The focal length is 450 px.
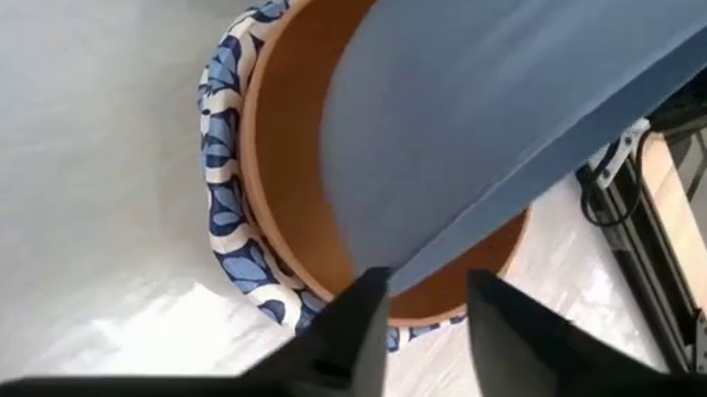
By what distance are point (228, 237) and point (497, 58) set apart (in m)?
0.122

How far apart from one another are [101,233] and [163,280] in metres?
0.035

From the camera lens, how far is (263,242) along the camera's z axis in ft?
0.593

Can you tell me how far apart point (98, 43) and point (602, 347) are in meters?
0.233

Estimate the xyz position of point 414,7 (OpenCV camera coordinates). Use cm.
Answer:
(1.5, -4.6, 10.7)

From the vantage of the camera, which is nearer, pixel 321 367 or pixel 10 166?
pixel 321 367

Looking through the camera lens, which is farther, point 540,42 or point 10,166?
point 10,166

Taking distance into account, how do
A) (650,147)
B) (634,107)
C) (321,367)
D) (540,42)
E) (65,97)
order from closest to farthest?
(321,367), (540,42), (634,107), (65,97), (650,147)

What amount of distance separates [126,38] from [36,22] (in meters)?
0.034

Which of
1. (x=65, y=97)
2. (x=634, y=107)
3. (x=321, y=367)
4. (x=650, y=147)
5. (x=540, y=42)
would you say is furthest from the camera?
(x=650, y=147)

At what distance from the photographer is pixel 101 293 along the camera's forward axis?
210 mm

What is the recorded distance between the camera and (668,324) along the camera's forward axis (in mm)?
450

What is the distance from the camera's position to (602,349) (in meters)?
0.062

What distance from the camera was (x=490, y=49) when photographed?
9.1 cm

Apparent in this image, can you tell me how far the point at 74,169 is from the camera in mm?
206

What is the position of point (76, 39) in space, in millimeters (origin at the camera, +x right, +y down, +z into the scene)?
(-123, -71, 208)

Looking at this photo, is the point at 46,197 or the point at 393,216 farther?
the point at 46,197

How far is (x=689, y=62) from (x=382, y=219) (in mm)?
105

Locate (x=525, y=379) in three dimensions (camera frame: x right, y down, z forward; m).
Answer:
(0.027, 0.028, 0.067)

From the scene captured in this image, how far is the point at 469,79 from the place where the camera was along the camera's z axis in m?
0.094

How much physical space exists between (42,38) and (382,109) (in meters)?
0.174

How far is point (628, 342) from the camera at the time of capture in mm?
443

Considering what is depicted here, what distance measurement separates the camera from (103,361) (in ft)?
0.683
